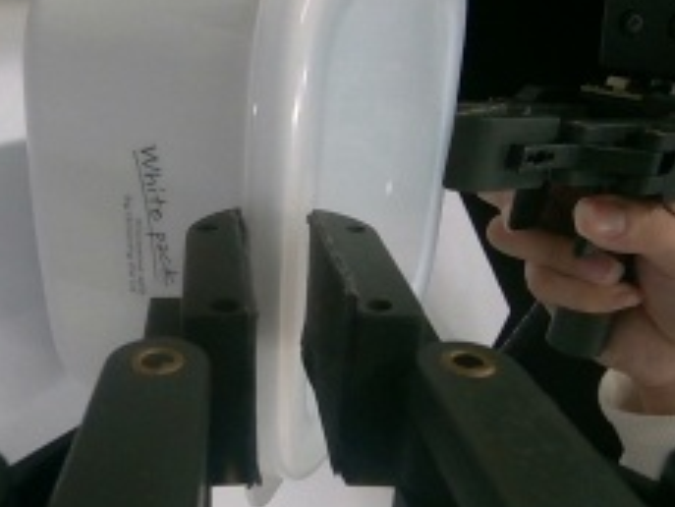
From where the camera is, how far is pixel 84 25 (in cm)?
13.2

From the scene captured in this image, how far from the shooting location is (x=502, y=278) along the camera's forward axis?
569mm

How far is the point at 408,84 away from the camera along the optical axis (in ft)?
0.594

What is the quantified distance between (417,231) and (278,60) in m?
0.106

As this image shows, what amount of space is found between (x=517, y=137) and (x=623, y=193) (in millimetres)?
48

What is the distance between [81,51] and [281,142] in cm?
5.9

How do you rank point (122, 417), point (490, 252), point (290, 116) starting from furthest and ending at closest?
point (490, 252), point (290, 116), point (122, 417)

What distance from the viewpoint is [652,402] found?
12.32 inches

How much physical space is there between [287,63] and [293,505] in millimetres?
186

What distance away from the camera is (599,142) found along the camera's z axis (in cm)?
22.1

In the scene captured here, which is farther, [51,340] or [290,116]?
[51,340]

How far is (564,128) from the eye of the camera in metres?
0.220

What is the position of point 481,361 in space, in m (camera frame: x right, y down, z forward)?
(0.016, 0.013, 0.077)

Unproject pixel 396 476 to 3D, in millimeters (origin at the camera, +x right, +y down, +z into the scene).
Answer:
(8, 30, 86)

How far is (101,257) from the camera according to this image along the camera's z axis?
0.481ft

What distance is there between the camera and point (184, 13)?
0.120m

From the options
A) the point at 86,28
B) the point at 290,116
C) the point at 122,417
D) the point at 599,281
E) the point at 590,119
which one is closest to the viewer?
the point at 122,417

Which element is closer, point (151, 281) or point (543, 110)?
point (151, 281)

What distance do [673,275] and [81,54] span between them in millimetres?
229

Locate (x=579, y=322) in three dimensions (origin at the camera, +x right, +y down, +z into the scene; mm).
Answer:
(101, 30, 291)

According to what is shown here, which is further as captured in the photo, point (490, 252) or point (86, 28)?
point (490, 252)

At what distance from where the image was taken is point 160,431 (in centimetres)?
6.1

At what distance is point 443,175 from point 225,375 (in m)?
0.138
